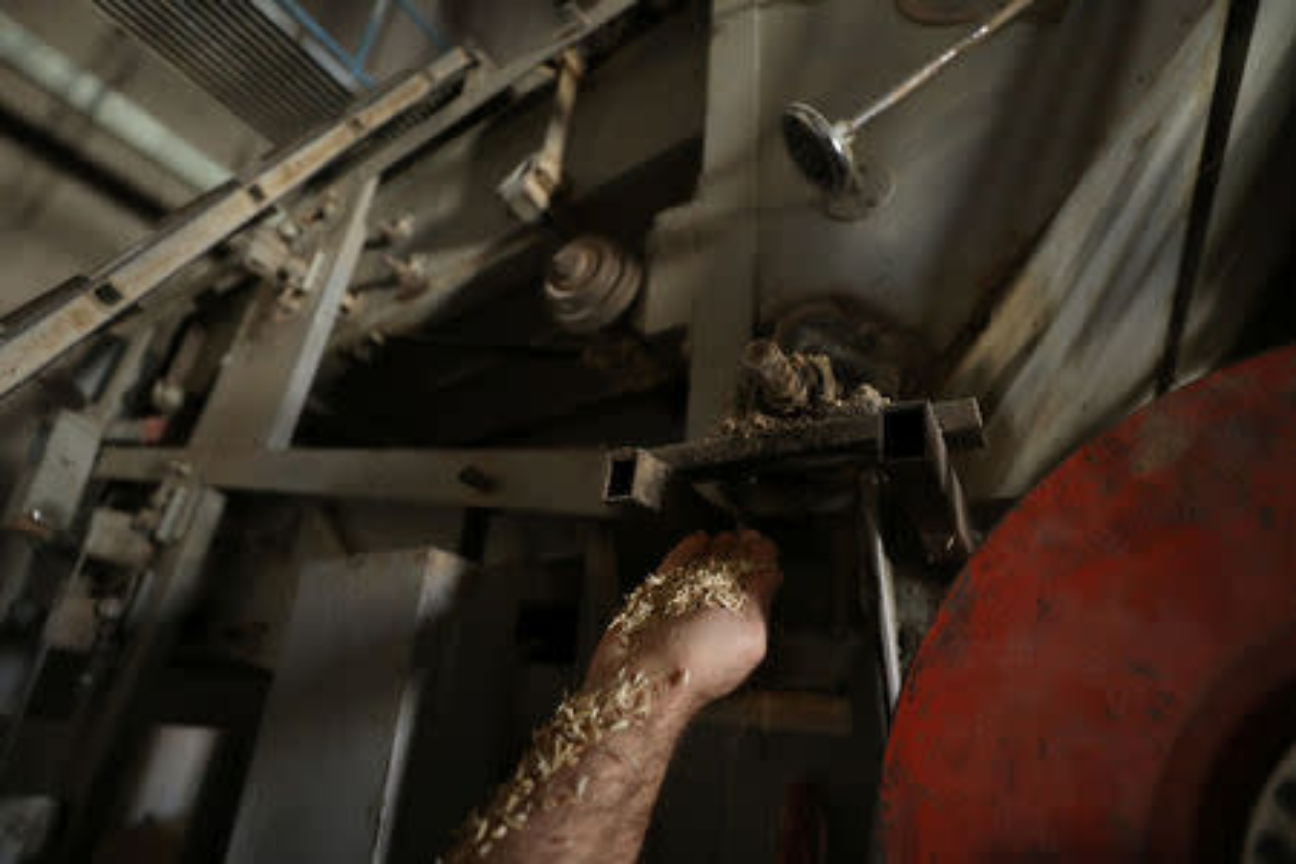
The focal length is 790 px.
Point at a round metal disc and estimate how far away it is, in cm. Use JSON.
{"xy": [816, 148], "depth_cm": 101.1}
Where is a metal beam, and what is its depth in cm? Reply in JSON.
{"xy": [384, 476], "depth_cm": 141.5}
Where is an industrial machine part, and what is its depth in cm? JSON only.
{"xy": [833, 453], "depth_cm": 74.3}
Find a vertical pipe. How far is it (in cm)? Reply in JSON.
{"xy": [879, 586], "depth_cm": 74.1}
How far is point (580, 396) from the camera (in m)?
1.80
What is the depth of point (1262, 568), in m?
0.53
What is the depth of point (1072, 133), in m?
1.02
